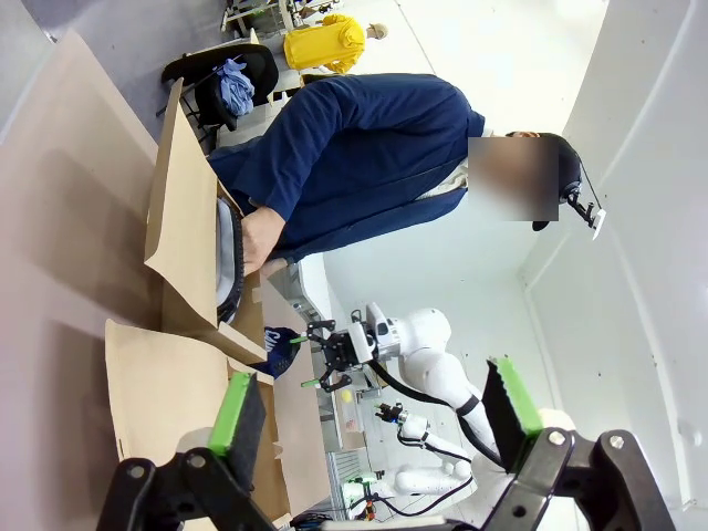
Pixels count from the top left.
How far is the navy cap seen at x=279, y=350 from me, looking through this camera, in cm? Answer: roughly 87.1cm
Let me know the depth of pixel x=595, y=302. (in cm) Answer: roughly 291.4cm
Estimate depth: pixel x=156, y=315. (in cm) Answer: roughly 47.7cm
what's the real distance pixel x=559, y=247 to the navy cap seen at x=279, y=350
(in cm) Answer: roughly 336.8cm
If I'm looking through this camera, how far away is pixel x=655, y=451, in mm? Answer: roughly 2041mm
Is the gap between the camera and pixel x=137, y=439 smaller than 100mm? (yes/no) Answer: no
